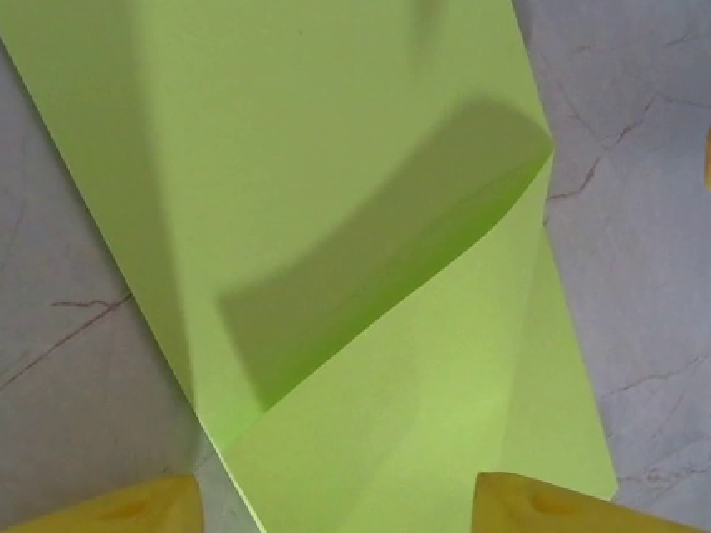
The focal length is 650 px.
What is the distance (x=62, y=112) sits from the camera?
8.4 cm

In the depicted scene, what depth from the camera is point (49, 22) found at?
0.083 metres

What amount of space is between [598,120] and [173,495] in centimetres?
14.1

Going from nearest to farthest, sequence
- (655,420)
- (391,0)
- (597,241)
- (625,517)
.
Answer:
(625,517) < (391,0) < (597,241) < (655,420)

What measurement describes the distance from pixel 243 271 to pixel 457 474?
0.065 meters

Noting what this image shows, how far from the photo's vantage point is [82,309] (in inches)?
3.41

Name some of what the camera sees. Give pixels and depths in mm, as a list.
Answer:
- paper [308,62]: 111 mm

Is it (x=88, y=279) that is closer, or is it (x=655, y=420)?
(x=88, y=279)

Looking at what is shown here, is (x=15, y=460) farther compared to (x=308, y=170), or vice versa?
(x=308, y=170)

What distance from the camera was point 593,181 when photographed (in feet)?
0.558

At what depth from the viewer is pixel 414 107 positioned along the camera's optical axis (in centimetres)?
12.7

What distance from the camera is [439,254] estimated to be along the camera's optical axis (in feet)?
0.431

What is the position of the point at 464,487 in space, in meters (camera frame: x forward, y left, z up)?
(0.136, -0.022, -0.046)

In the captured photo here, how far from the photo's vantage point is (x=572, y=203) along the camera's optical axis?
0.163 m

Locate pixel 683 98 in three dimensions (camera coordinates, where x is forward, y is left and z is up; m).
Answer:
(0.204, -0.102, 0.052)

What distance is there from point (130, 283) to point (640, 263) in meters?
0.148

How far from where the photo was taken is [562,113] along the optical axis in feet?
0.526

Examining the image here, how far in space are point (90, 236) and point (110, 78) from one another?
2.2 centimetres
